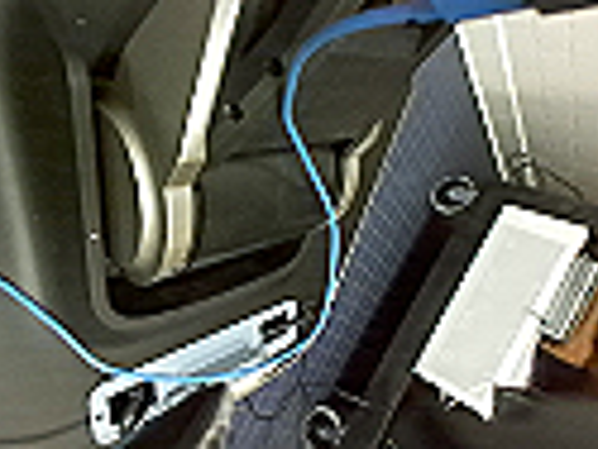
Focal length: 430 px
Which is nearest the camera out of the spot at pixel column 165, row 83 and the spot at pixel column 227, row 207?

spot at pixel column 165, row 83

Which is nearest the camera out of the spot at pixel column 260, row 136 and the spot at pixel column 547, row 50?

spot at pixel column 260, row 136

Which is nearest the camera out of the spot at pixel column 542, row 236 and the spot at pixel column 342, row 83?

spot at pixel column 342, row 83

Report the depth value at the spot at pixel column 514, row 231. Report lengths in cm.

121.1

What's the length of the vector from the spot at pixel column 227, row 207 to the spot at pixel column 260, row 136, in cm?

5.1

